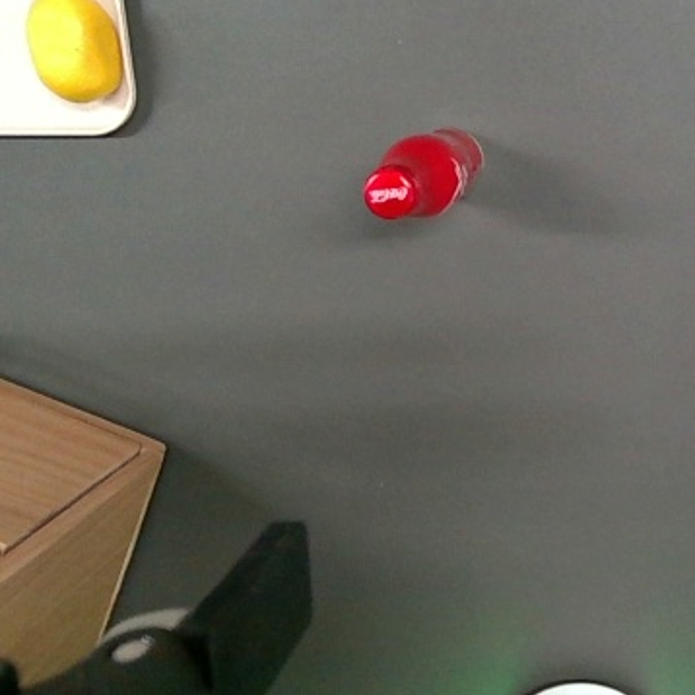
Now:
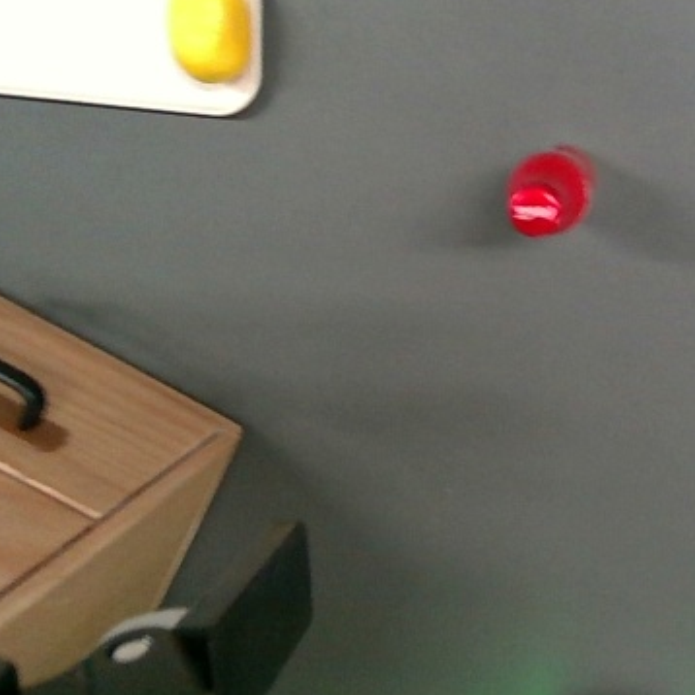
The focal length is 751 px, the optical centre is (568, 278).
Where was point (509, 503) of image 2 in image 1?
[442, 490]
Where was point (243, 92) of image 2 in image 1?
[120, 108]
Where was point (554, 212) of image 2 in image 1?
[406, 192]
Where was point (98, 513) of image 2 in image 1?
[4, 544]
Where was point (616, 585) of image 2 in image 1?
[558, 559]
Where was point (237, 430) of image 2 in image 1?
[161, 447]
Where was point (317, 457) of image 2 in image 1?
[245, 465]
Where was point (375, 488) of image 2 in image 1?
[307, 490]
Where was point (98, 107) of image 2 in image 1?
out of view
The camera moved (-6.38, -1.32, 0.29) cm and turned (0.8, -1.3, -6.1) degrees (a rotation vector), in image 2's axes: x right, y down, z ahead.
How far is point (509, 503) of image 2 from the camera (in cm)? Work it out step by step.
Same point in image 1: (442, 490)
Lens distortion: small
With the camera's turn undone = (442, 490) rotated by (-0.8, 1.3, 6.1) degrees = (437, 487)
Shift in x = 437 − 509 = -72 px
Pixels from centre = 437 − 568 = -131 px
Depth = (focal length × move right − pixels from centre × move ahead) / shift = (751 × (-6.38) − (-131) × 0.29) / (-72) = (-4791.38 − (-37.99)) / (-72) = -4753.39 / (-72) = 66.0 cm
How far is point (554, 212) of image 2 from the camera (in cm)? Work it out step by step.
Same point in image 1: (406, 192)
Lens distortion: small
With the camera's turn undone = (406, 192) rotated by (-0.8, 1.3, 6.1) degrees = (433, 187)
Shift in x = 433 − 554 = -121 px
Pixels from centre = 433 − 568 = -135 px
Depth = (focal length × move right − pixels from centre × move ahead) / shift = (751 × (-6.38) − (-135) × 0.29) / (-121) = (-4791.38 − (-39.15)) / (-121) = -4752.23 / (-121) = 39.3 cm
